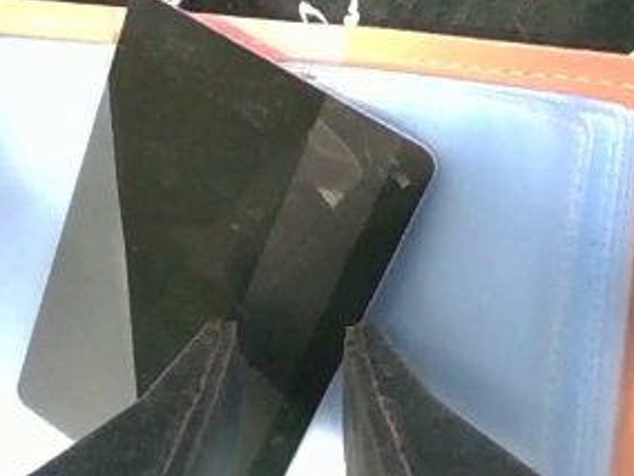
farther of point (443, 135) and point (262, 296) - point (262, 296)
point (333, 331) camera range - 6.0 in
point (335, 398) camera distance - 6.2 in
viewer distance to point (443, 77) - 5.3 in
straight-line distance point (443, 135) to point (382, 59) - 0.6 in
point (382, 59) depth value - 5.5 in
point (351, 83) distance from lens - 5.6 in
